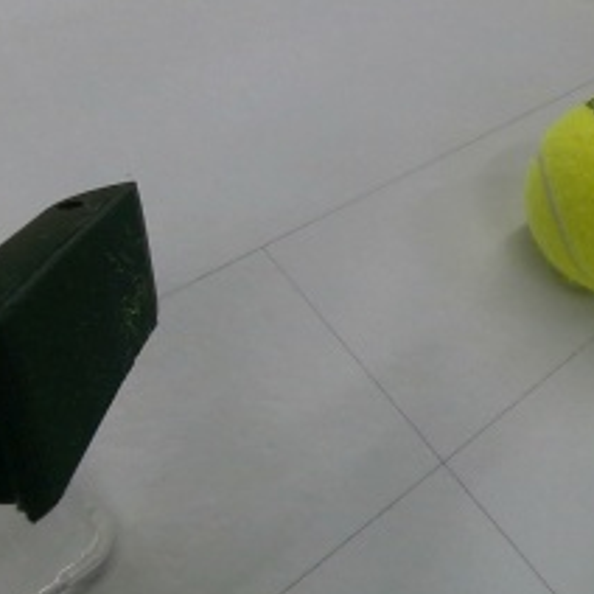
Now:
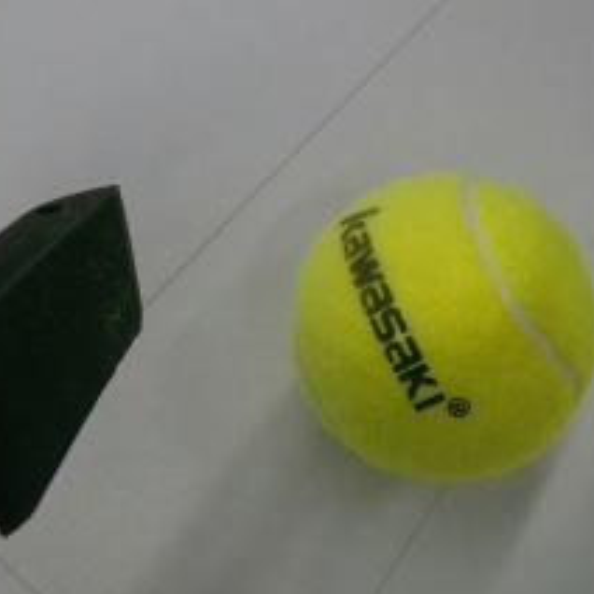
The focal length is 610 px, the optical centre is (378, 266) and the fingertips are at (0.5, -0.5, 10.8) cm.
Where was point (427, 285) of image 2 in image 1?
out of view
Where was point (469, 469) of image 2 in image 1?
out of view
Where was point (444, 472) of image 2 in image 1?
out of view
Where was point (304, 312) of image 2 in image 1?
[555, 142]
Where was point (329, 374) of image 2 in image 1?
[569, 171]
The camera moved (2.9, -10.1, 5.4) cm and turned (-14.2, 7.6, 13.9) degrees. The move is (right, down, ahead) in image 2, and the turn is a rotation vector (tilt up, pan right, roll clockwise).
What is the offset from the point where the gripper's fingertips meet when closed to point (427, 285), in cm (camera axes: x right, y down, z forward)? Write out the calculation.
In image 1: out of view, so can't triangulate
Estimated depth ≈ 10.7 cm
Right of the camera = (x - centre x) · depth / focal length = (427 - 378) · 10.7 / 610 = 0.9 cm
Down from the camera = (y - centre y) · depth / focal length = (285 - 266) · 10.7 / 610 = 0.3 cm
From the fingertips = (right, down, depth) - fingertips = (0.9, 0.3, 10.7) - (0.5, -0.5, 10.8) = (0.4, 0.8, -0.1) cm
If I closed now, would that point be between the fingertips? yes
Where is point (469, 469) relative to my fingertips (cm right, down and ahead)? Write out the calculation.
In image 1: out of view, so can't triangulate
Estimated depth ≈ 11.6 cm
Right of the camera = (x - centre x) · depth / focal length = (469 - 378) · 11.6 / 610 = 1.7 cm
Down from the camera = (y - centre y) · depth / focal length = (469 - 266) · 11.6 / 610 = 3.9 cm
From the fingertips = (right, down, depth) - fingertips = (1.7, 3.9, 11.6) - (0.5, -0.5, 10.8) = (1.2, 4.4, 0.8) cm
If I closed now, would that point be between the fingertips? no
